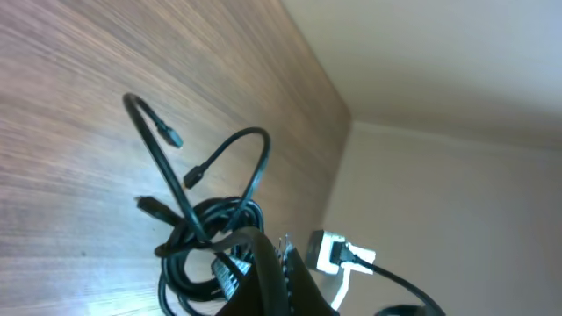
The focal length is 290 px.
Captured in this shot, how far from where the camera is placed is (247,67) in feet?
1.554

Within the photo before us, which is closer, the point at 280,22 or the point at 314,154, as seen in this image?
the point at 280,22

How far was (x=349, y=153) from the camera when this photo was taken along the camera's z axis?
3.094 ft

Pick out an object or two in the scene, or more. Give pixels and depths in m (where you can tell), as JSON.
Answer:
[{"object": "cables", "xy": [206, 233]}, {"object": "wall", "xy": [439, 127], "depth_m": 0.809}]

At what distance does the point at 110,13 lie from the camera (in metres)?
0.286

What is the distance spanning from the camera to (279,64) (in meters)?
0.549

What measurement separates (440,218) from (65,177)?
0.838m

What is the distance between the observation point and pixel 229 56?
435 millimetres

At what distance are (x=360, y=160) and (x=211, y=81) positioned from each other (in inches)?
24.88

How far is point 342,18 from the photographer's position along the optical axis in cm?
51.2

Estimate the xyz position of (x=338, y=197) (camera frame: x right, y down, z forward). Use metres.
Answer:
(0.183, 0.126, 0.920)

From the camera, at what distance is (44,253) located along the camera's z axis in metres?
0.280

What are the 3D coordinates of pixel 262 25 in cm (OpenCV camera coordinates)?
(-3.2, -22.8, 48.3)

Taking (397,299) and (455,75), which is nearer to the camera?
(455,75)

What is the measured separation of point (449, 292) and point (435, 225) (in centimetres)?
17.2

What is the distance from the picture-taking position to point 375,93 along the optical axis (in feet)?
2.426

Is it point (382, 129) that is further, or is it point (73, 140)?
point (382, 129)

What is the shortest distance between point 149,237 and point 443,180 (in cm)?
76.8
